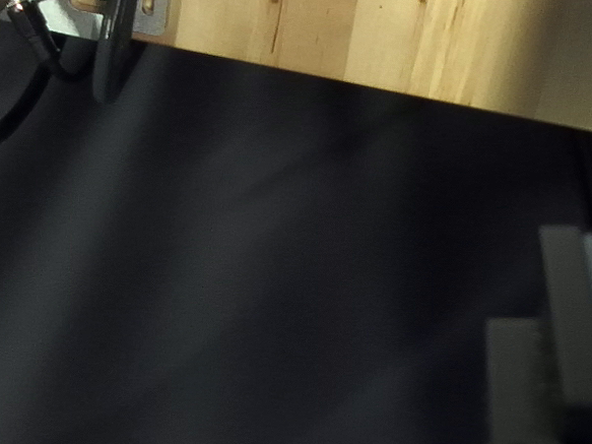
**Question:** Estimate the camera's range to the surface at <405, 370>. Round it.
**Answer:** I'd say 83 cm.

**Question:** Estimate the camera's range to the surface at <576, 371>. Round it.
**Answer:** I'd say 11 cm.

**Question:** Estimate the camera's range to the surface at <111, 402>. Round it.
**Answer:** I'd say 79 cm.

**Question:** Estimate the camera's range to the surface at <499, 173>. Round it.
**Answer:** I'd say 102 cm.

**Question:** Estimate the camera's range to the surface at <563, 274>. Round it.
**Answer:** I'd say 13 cm.

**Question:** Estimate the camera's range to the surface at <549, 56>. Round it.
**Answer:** I'd say 57 cm.

